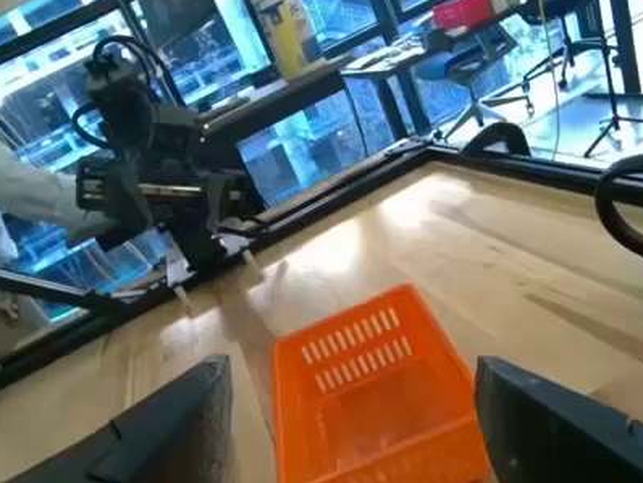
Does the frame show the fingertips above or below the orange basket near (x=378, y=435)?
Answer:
above
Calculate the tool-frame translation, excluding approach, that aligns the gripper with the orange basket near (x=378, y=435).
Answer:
3.7 cm right, 15.7 cm down
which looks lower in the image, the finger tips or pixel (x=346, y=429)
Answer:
pixel (x=346, y=429)
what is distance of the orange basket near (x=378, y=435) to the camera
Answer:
34.5 cm
